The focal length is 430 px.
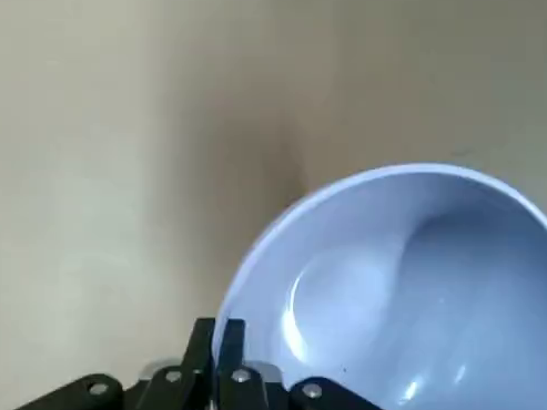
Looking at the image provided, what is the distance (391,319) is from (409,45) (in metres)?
0.15

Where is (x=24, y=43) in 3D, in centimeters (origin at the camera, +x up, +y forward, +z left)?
(8.9, 22.7, 13.7)

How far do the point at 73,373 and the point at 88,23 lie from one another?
216mm

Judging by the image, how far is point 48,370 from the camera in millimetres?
270

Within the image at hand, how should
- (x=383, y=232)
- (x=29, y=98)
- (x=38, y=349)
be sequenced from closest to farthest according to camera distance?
(x=383, y=232) < (x=29, y=98) < (x=38, y=349)

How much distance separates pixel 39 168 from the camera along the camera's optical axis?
0.795ft

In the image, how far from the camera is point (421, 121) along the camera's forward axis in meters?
0.25

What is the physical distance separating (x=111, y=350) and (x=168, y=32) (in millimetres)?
198

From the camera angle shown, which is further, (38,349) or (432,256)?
(38,349)

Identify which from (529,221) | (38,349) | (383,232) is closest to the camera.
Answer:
(529,221)

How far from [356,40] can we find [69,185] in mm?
183

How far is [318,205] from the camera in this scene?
0.16m

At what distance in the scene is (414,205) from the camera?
162mm

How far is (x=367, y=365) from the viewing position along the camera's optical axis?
195mm

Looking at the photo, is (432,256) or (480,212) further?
(432,256)

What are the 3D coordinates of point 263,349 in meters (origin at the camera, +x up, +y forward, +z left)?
(-0.058, 0.173, 0.004)

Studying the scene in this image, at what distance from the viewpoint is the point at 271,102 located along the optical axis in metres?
0.24

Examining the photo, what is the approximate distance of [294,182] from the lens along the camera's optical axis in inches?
9.99

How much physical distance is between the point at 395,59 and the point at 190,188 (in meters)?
0.14

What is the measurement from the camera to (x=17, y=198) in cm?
24.5

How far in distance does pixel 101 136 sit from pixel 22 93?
0.05 metres

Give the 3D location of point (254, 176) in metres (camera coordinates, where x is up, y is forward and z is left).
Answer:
(0.017, 0.252, 0.011)

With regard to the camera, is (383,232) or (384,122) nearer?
(383,232)
